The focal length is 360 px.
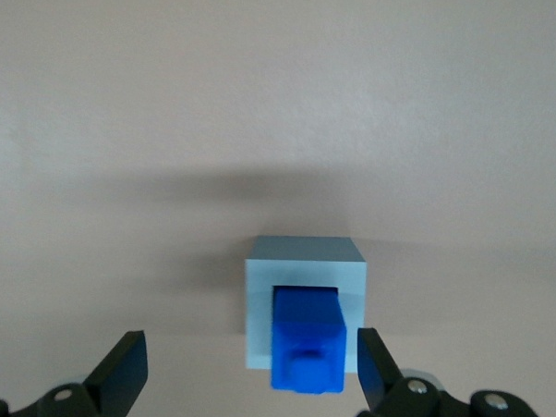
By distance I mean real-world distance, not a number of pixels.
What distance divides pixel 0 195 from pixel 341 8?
1.230 ft

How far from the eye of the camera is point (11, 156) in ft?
1.134

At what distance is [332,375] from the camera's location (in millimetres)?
213

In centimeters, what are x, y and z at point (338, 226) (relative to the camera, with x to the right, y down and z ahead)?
(5.8, 1.8, 34.3)

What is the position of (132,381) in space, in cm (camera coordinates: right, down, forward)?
(-5.2, 6.2, 12.7)

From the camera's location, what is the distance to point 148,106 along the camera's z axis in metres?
0.333

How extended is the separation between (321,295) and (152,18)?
285 millimetres

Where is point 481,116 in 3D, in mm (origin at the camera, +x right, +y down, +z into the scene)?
(187, -85, 323)

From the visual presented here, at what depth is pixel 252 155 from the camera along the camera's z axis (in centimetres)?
33.6

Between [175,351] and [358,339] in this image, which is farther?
[175,351]

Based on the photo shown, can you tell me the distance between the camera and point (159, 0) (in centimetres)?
31.8

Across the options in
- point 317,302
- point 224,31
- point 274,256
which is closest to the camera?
point 317,302

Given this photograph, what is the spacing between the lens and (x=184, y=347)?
370mm

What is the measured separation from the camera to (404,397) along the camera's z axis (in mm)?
91

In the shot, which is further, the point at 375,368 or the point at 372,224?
the point at 372,224

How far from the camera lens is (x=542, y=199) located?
1.089 ft

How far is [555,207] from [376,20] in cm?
24.2

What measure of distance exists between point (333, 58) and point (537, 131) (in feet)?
0.650

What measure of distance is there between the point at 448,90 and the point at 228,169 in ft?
0.705

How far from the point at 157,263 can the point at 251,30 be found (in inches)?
9.45

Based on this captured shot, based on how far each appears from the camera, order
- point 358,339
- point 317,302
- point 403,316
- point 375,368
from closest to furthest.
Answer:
point 375,368 < point 358,339 < point 317,302 < point 403,316

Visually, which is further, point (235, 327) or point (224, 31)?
point (235, 327)

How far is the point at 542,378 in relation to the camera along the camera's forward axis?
1.178ft
